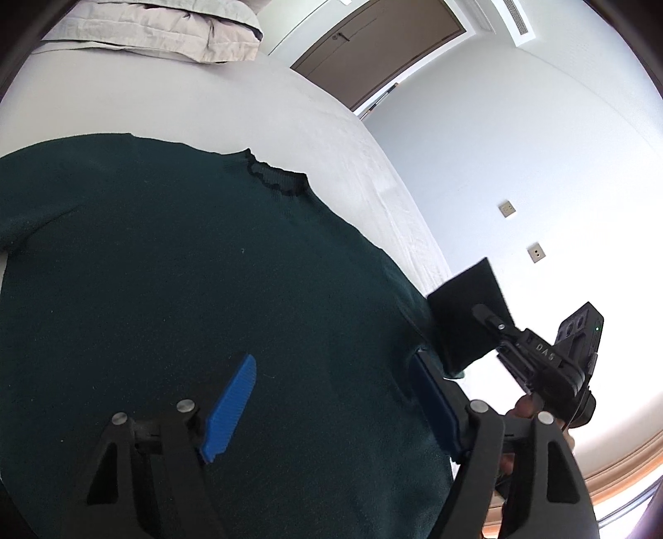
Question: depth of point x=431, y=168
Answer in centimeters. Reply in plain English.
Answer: Relative to the camera, point x=431, y=168 sits at a depth of 163 cm.

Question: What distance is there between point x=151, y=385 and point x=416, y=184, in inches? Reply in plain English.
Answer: The vector from point x=151, y=385 to point x=416, y=184 has a length of 76 in.

